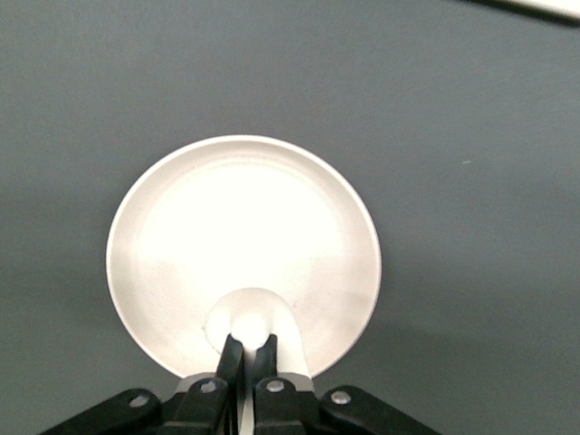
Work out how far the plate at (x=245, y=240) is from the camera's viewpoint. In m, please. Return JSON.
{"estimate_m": 0.300}
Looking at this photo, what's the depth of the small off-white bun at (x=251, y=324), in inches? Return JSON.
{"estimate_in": 6.0}
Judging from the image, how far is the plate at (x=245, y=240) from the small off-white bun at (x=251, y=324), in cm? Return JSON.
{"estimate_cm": 15.1}
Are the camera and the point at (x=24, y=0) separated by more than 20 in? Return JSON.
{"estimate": false}
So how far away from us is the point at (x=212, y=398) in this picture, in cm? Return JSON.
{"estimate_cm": 11.2}
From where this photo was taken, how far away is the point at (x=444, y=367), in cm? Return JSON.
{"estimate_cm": 33.8}
